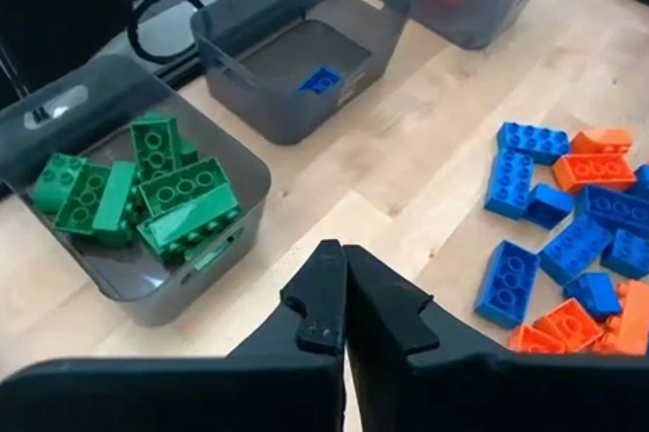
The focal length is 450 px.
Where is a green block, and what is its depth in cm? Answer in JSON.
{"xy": [63, 165], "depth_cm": 38.7}
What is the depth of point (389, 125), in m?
0.469
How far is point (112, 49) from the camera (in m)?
1.610
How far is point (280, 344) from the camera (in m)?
0.060
